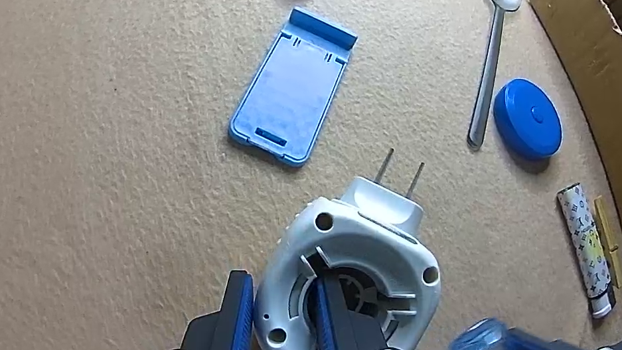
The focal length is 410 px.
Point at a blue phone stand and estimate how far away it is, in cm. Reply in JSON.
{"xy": [292, 89], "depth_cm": 18.0}
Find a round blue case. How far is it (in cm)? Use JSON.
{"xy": [528, 119], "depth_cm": 19.9}
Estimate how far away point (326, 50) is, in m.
0.194
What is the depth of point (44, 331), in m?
0.127
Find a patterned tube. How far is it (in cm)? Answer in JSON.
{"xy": [587, 252], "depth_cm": 18.5}
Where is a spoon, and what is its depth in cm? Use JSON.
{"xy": [491, 56], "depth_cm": 22.5}
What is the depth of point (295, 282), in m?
0.111
